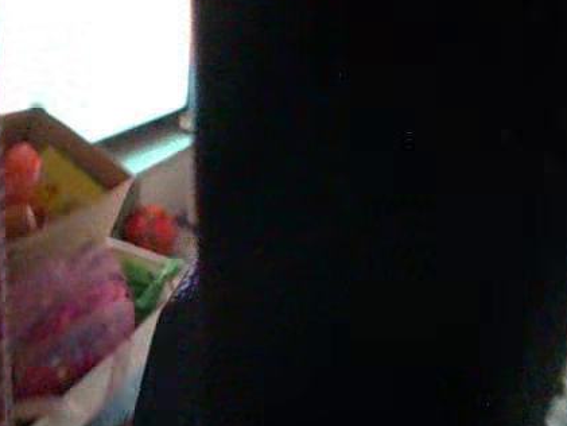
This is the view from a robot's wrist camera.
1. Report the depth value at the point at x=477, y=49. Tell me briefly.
The estimated depth of the point at x=477, y=49 from the camera is 51 mm.
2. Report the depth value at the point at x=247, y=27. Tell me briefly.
The estimated depth of the point at x=247, y=27 from the camera is 51 mm.
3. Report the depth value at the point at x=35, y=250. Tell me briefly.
The estimated depth of the point at x=35, y=250 from the camera is 773 mm.
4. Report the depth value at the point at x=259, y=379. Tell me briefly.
The estimated depth of the point at x=259, y=379 from the camera is 62 mm.
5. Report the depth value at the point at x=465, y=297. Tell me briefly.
The estimated depth of the point at x=465, y=297 from the camera is 59 mm.
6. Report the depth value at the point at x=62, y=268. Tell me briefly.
The estimated depth of the point at x=62, y=268 from the camera is 790 mm.
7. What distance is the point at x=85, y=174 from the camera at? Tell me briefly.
The point at x=85, y=174 sits 1014 mm from the camera.
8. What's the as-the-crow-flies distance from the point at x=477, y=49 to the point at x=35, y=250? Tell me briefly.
Measured point to point, the point at x=477, y=49 and the point at x=35, y=250 are 815 mm apart.
